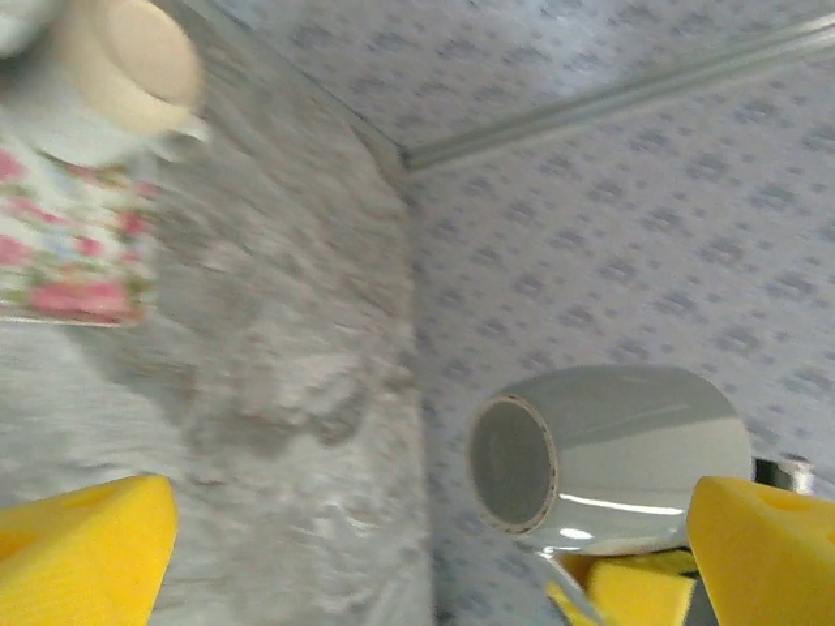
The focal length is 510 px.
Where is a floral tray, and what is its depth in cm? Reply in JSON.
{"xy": [76, 238], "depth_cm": 34.9}
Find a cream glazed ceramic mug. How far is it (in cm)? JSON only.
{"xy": [108, 90], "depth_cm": 29.3}
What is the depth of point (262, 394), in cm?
48.6
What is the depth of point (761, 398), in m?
0.622
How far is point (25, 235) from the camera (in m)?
0.322
